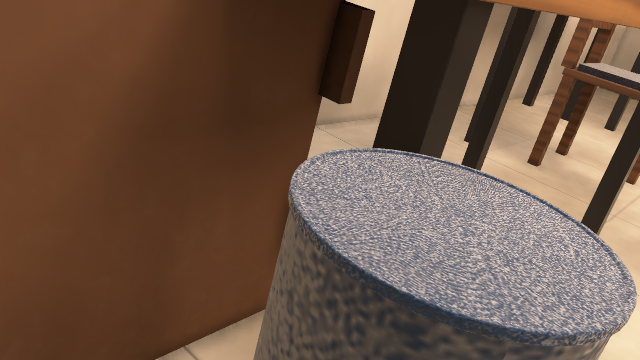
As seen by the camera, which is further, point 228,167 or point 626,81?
point 626,81

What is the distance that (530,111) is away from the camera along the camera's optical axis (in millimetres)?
3618

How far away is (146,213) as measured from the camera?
799mm

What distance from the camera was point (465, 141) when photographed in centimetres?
262.9

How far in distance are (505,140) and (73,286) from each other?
8.029ft

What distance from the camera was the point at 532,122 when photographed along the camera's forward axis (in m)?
3.336

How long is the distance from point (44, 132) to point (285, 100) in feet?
1.275

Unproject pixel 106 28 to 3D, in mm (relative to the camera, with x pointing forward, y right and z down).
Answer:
(633, -244, -173)

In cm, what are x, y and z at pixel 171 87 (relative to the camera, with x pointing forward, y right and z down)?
(73.5, -19.7, -12.3)

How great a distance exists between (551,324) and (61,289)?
64.4 centimetres

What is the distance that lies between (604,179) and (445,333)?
1.707 m

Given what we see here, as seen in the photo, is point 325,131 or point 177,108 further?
point 325,131

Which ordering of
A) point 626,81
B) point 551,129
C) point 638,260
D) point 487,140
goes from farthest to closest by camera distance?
point 551,129 → point 626,81 → point 487,140 → point 638,260

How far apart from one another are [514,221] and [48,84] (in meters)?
0.505

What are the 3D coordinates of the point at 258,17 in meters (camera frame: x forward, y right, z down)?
(0.793, -0.088, -0.232)

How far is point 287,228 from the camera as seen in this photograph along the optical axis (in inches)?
16.48

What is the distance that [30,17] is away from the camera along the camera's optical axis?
22.37 inches

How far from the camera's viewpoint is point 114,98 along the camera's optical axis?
0.680 m

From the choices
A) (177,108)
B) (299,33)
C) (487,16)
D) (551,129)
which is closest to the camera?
(487,16)

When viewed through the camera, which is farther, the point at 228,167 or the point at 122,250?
the point at 228,167

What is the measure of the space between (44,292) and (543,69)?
11.695 feet

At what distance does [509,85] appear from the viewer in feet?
6.486

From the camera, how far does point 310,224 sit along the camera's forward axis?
365mm
